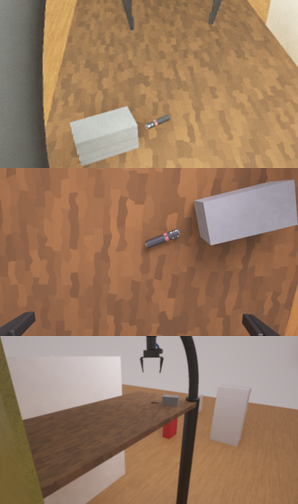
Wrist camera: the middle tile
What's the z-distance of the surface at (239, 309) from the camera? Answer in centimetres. 31.6 centimetres
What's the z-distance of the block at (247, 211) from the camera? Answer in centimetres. 23.1 centimetres
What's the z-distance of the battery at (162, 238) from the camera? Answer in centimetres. 27.9 centimetres
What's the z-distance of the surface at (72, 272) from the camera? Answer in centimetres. 30.1 centimetres
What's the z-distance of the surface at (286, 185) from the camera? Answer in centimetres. 22.5 centimetres
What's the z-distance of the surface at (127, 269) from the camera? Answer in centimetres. 30.0 centimetres
